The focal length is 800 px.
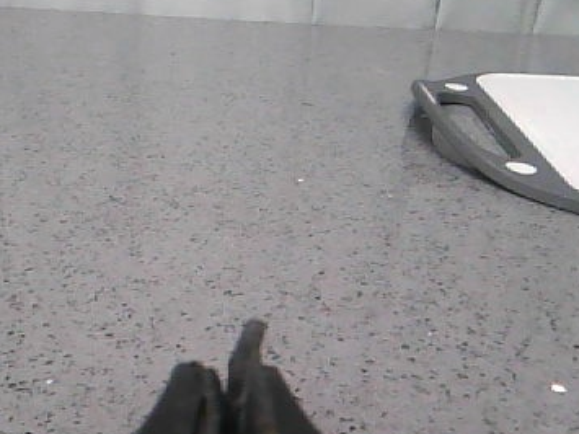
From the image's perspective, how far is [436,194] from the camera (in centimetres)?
39.7

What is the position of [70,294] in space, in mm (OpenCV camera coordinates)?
(-79, 28, 285)

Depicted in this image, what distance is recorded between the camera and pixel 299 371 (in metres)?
0.254

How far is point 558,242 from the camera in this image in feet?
1.173

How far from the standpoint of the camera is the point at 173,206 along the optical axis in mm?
360

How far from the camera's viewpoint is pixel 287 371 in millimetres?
253

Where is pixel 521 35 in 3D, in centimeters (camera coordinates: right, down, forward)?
(21.2, -16.7, 76.2)

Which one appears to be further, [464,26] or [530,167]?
[464,26]

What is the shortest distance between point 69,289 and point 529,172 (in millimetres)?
242

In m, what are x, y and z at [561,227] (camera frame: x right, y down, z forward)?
(0.122, 0.005, 0.372)

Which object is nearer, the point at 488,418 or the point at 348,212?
the point at 488,418

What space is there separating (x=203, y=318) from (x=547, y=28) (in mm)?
604

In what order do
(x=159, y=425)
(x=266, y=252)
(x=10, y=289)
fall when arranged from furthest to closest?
(x=266, y=252), (x=10, y=289), (x=159, y=425)

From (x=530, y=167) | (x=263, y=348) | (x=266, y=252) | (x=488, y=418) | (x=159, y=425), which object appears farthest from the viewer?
(x=530, y=167)

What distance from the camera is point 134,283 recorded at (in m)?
0.296

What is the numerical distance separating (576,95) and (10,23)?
45.5cm

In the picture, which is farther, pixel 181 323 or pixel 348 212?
pixel 348 212

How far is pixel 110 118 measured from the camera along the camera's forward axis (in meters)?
0.468

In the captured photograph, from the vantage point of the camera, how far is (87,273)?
29.9cm

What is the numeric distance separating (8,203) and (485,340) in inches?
8.28

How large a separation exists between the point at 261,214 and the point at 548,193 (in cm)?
14.0

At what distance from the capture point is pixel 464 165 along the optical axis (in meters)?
0.434

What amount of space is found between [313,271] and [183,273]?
5.1 cm
